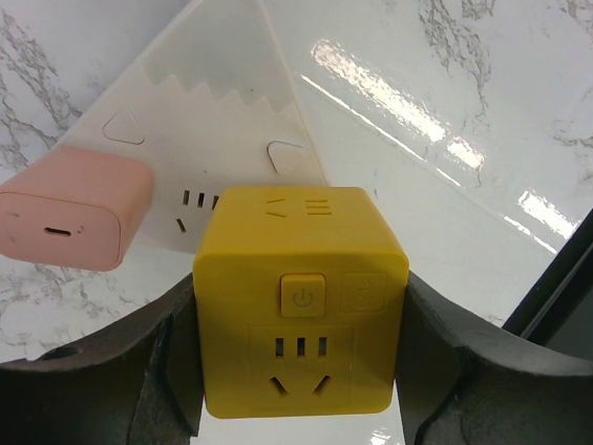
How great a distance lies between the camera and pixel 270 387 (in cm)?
12.1

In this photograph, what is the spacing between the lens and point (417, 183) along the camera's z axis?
0.747 ft

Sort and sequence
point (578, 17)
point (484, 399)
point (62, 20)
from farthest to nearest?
point (578, 17) → point (62, 20) → point (484, 399)

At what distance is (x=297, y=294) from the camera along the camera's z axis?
11.0 centimetres

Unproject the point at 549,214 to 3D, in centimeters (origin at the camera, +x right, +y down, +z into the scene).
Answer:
(15.4, -0.5, 24.4)

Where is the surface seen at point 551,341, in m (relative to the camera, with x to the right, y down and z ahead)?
(0.171, 0.080, 0.268)

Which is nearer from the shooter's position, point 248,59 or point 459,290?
point 248,59

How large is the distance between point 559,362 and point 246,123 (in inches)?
5.35

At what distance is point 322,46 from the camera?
20.2cm

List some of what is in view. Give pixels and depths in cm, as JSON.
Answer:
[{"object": "white tray", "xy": [229, 84], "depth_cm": 16.1}]

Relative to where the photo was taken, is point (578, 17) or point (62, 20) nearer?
point (62, 20)

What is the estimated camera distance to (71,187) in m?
0.138

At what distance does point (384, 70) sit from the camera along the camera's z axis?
0.209m

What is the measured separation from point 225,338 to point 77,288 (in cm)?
14.2

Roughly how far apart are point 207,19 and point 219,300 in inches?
4.15

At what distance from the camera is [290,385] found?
0.121 m

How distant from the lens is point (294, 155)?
17.4 centimetres

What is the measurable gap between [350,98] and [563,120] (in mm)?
126
